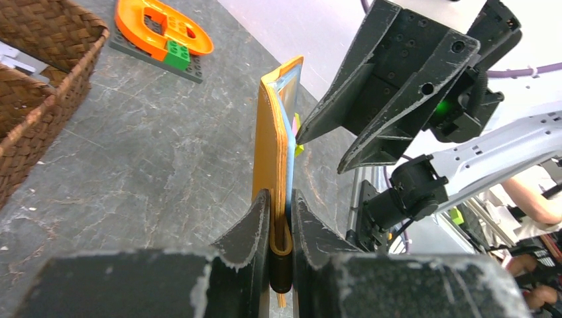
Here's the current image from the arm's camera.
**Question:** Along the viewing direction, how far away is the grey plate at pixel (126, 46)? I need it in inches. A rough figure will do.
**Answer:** 14 in from the camera.

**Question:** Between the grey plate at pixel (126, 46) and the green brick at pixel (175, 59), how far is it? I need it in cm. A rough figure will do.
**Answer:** Around 6 cm.

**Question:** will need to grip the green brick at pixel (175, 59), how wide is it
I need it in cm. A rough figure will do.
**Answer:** Close to 3 cm.

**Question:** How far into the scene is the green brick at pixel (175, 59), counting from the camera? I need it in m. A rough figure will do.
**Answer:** Maybe 0.40 m.

